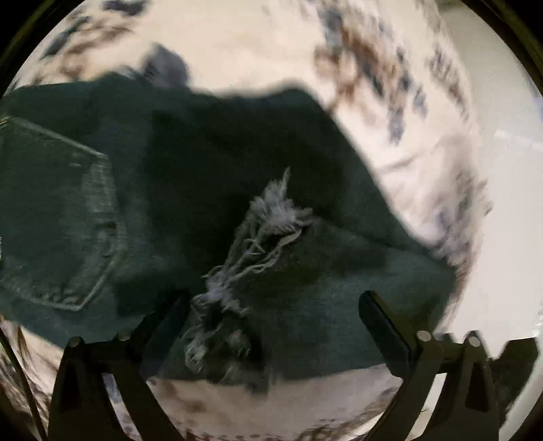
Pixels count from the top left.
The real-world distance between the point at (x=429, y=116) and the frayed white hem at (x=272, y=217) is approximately 0.26 m.
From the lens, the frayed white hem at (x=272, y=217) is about 0.13 m away.
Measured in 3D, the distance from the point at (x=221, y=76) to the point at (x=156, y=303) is 0.14 m.
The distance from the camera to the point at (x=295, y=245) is 0.14 m.
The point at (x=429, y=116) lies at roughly 0.19 m from the camera.
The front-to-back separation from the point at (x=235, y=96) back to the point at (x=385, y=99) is 0.05 m.
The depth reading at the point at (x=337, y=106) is 0.13 m.
